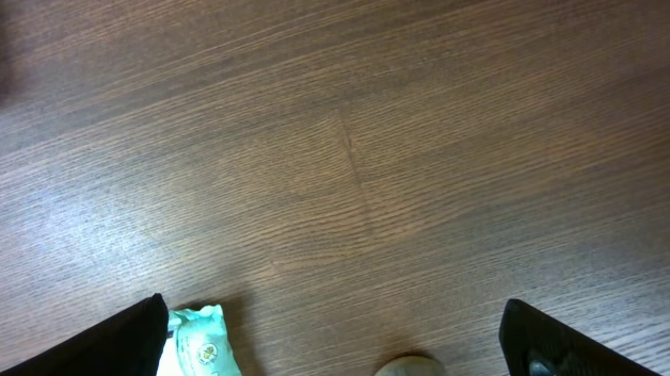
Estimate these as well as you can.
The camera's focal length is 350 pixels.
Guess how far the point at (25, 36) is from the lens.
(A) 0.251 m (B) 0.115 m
A

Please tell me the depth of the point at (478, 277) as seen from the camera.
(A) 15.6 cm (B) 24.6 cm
B

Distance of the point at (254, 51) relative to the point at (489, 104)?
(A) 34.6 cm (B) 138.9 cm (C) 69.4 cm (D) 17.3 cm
D

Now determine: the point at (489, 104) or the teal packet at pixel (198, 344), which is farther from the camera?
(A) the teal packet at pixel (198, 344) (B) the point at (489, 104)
B

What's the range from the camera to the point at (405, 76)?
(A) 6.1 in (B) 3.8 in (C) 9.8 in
C

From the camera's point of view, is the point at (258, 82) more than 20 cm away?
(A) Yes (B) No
A

